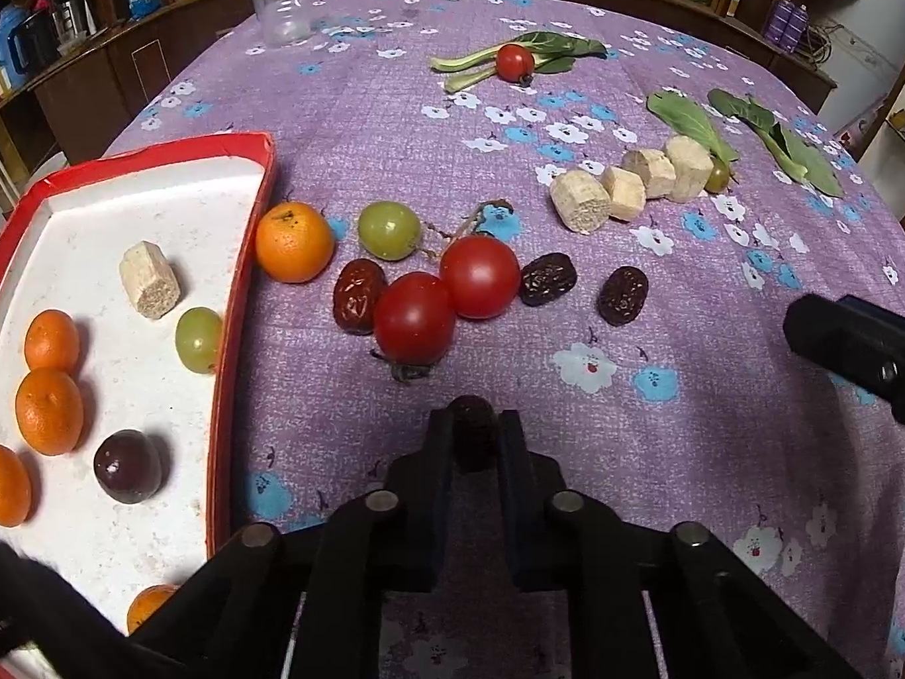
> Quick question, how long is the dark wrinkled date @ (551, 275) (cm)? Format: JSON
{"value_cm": 2.6}
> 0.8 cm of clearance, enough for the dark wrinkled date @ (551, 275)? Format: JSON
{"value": false}
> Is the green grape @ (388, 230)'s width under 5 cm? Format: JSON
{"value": true}
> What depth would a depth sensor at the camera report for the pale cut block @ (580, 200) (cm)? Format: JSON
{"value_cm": 18.4}
